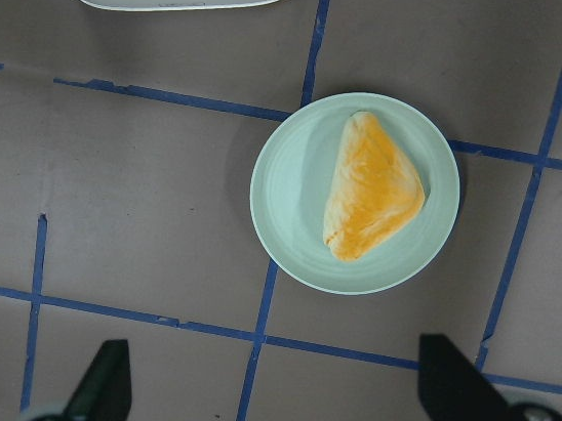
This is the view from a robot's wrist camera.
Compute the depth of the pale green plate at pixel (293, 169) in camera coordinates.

Its depth is about 0.472 m.

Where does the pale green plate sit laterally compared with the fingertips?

For the pale green plate: 0.044 m to the right.

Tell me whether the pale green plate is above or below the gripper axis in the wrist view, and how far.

Go 0.035 m up.

